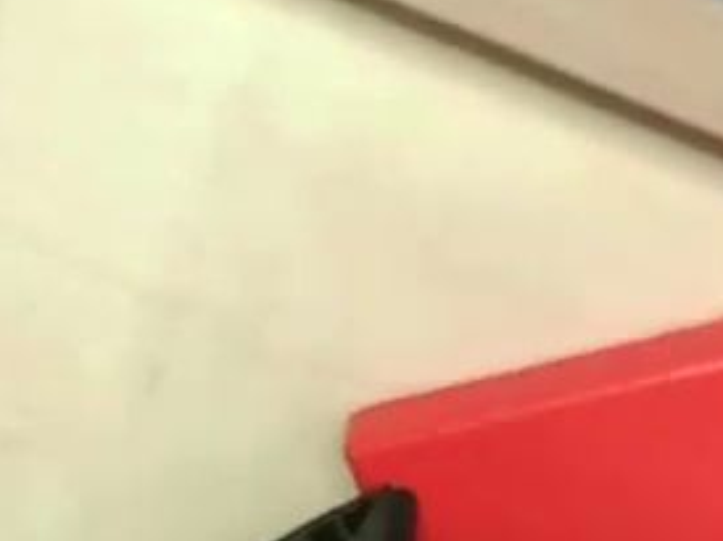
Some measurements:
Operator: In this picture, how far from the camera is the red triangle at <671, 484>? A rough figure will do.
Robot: Approximately 12 cm
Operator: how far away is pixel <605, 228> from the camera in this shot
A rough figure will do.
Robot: Approximately 11 cm
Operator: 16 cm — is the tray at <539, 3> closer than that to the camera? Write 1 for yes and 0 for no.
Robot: 1
